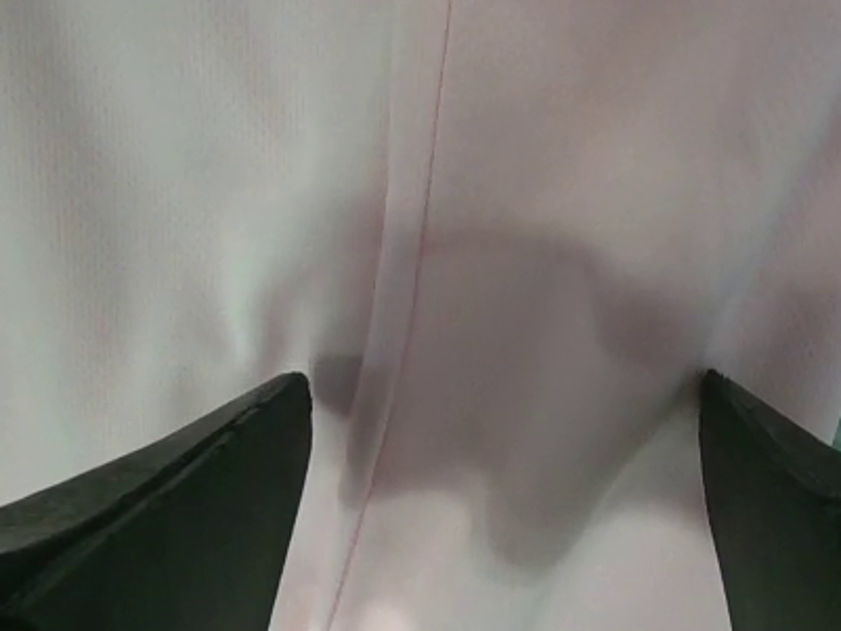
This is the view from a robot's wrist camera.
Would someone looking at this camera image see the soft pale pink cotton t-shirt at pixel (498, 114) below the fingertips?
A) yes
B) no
B
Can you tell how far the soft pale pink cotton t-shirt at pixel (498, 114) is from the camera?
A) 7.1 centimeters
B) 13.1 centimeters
B
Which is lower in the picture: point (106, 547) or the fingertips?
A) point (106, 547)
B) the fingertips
A
